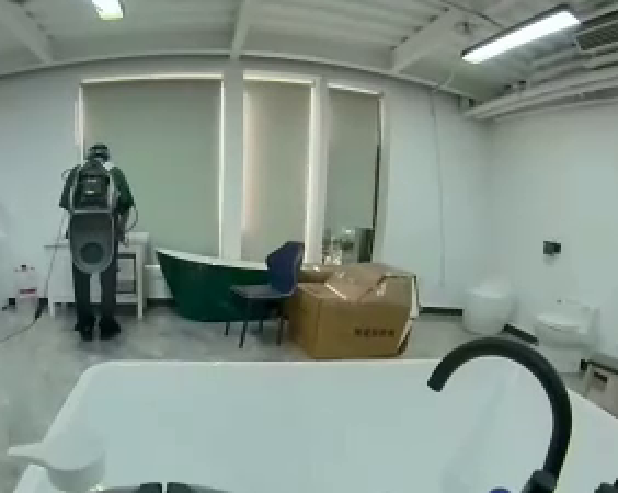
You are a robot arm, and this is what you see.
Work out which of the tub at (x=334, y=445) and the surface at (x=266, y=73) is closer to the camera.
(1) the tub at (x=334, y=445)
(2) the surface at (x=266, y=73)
1
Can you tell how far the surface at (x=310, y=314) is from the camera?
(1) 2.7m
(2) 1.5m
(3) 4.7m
1
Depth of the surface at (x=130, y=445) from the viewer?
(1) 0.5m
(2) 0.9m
1
